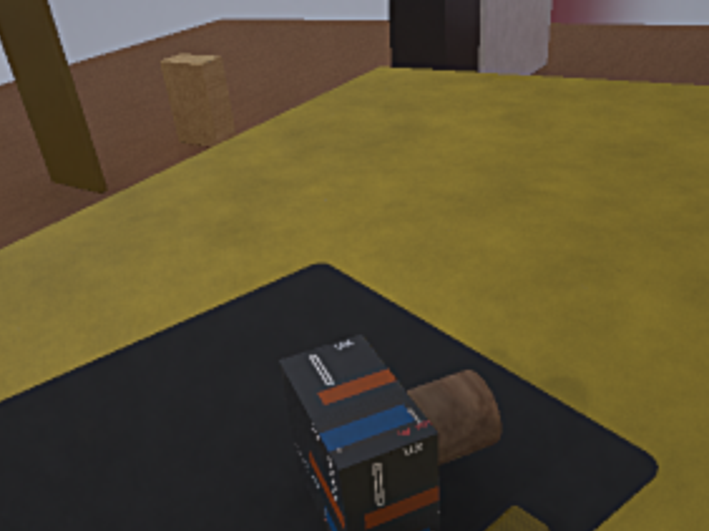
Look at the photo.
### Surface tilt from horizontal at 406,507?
Approx. 90°.

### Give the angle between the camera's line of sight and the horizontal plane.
Approx. 29°.

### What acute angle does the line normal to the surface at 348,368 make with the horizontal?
Approx. 90°.

